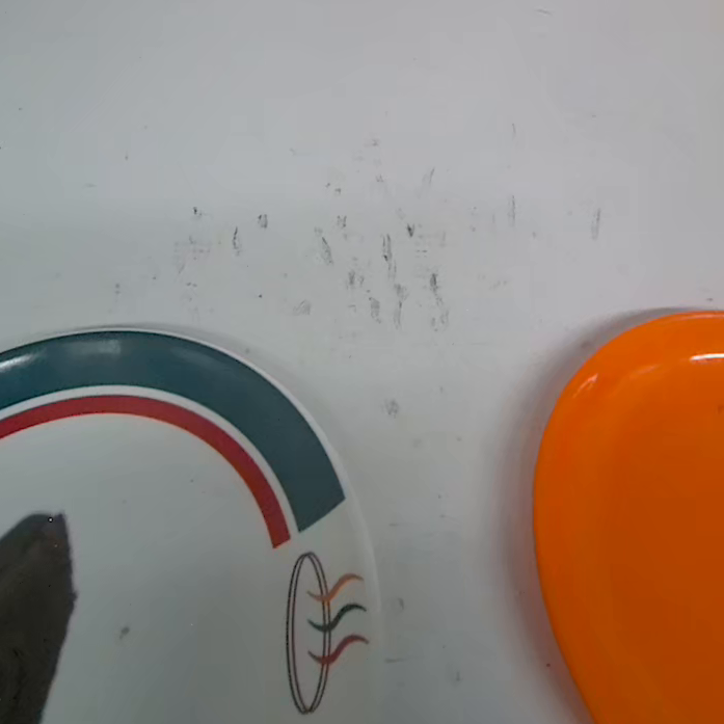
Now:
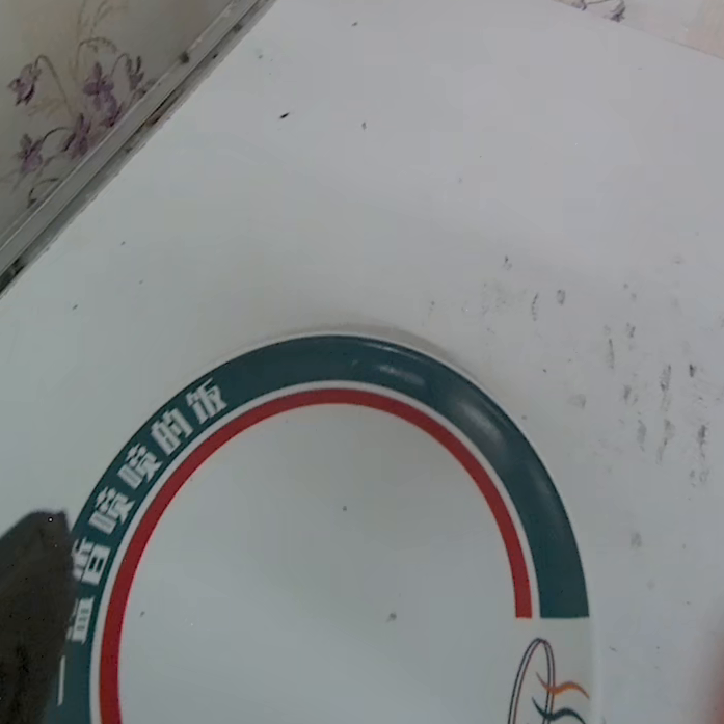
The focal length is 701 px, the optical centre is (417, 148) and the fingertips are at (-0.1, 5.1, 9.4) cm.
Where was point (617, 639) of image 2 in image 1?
[395, 512]
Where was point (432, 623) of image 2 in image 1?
[180, 608]
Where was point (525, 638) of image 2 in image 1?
[288, 563]
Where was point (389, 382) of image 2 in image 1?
[76, 380]
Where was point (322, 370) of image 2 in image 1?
out of view
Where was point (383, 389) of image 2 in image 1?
[70, 391]
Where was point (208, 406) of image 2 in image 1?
out of view
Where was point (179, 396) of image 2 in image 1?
out of view
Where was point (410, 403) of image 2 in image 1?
[107, 392]
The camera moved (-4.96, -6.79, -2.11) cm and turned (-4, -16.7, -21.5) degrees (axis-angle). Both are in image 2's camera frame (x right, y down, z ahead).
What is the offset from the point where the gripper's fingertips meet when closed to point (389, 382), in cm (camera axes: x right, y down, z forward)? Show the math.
Match in image 1: (76, 380)
Lens distortion: small
Without the rotation = (76, 380) rotated by (4, 16.7, 21.5) degrees = (258, 219)
Disparity in y = 219 - 382 = -163 px
Pixels from centre = 219 - 148 = 71 px
Depth = (focal length * move down - pixels from centre * move ahead) / disparity = (701 * (-6.79) - 71 * (-2.11)) / (-163) = (-4759.79 - (-149.81)) / (-163) = -4609.98 / (-163) = 28.3 cm
Right of the camera ≈ -1.1 cm
Down from the camera ≈ 8.9 cm
From the fingertips = (right, down, depth) - fingertips = (-1.1, 8.9, 28.3) - (-0.1, 5.1, 9.4) = (-1.0, 3.8, 18.9) cm
Between the fingers? no
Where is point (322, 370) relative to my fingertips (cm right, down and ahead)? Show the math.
Match in image 1: out of view, so can't triangulate
Depth by eye ≈ 28.8 cm
Right of the camera ≈ -3.9 cm
Down from the camera ≈ 8.5 cm
From the fingertips = (right, down, depth) - fingertips = (-3.9, 8.5, 28.8) - (-0.1, 5.1, 9.4) = (-3.8, 3.4, 19.4) cm
Between the fingers? no
